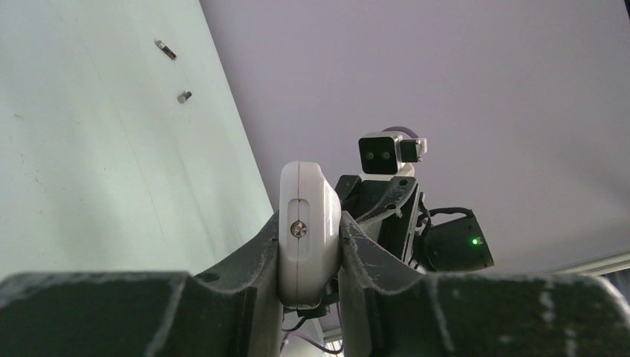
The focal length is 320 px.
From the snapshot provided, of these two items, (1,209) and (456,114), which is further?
(456,114)

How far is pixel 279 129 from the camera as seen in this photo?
2.758ft

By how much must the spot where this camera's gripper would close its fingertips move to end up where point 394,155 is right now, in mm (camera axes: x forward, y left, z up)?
(177, -81, 43)

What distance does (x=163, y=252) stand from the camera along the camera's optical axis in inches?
15.18

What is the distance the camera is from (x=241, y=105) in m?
0.851

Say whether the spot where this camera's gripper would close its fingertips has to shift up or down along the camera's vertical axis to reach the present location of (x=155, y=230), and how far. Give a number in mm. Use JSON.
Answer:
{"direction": "down", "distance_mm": 44}

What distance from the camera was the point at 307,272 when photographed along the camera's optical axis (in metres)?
0.104

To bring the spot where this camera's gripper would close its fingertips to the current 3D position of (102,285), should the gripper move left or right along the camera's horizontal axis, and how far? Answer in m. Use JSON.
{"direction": "left", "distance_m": 0.021}

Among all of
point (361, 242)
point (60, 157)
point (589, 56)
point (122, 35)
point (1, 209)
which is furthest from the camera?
point (589, 56)

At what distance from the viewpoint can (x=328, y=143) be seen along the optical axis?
2.710 ft

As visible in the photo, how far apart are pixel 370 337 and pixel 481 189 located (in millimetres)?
822

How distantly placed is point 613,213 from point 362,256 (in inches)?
37.03

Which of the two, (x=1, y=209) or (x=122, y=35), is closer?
(x=1, y=209)

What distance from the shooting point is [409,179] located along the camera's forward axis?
288 millimetres

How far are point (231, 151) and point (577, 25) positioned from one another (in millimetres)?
833

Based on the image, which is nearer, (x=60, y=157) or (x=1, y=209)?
(x=1, y=209)

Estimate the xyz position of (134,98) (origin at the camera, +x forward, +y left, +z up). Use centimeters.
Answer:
(42.6, 24.6, 10.8)

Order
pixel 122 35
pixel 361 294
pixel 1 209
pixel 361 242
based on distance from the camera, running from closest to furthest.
pixel 361 294
pixel 361 242
pixel 1 209
pixel 122 35

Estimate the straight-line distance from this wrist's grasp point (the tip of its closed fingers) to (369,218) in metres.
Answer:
0.115

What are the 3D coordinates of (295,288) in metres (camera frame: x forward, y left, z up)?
(0.103, 0.007, -0.035)

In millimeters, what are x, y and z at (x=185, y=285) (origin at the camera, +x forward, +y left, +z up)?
(39, 16, -13)

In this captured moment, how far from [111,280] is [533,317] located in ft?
0.142

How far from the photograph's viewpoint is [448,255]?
318 millimetres

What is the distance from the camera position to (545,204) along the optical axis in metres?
0.762

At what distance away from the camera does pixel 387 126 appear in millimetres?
802

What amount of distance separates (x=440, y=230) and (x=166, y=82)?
18.43 inches

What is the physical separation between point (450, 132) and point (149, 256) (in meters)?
0.696
